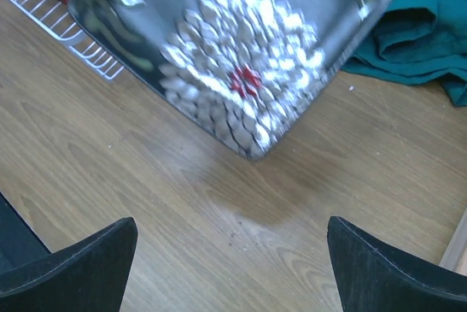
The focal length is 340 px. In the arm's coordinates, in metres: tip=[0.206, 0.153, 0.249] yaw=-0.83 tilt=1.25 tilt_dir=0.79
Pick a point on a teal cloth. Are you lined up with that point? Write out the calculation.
Teal cloth: pixel (428, 38)
Spot straight below the gripper: (269, 277)
Error right in the image ≈ 0.206 m
Error up in the image ≈ 0.272 m
Image right, in the arm's axes = (cos(yaw), sin(yaw)) = (cos(-0.83), sin(-0.83)) = (0.675, -0.738)
Image up, in the arm's axes = (-sin(yaw), cos(yaw)) = (0.738, 0.675)
Move = error right * image right + error up * image up = 0.206 * (0.675, -0.738) + 0.272 * (0.738, 0.675) = (0.340, 0.032) m
Target = tip + move = (0.206, 0.153) + (0.340, 0.032) = (0.546, 0.185) m
Length of the move = sqrt(0.340^2 + 0.032^2) = 0.342 m
Lined up (within 0.02 m)? 0.342 >= 0.02, so no
